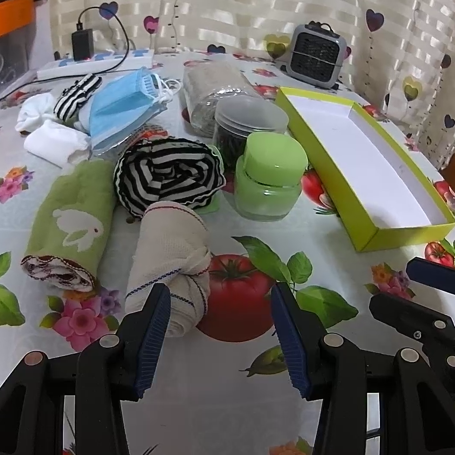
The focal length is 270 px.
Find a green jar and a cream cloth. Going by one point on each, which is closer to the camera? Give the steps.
Green jar: pixel (270, 168), depth ≈ 18.2 cm
Cream cloth: pixel (172, 254), depth ≈ 14.2 cm
Depths: 14.2 < 18.2
Answer: cream cloth
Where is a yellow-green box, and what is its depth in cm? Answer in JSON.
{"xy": [323, 123], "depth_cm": 36.3}
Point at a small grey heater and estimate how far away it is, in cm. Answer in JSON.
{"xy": [313, 57], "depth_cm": 45.7}
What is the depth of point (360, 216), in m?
0.21
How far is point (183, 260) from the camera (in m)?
0.14
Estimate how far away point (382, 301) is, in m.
0.13
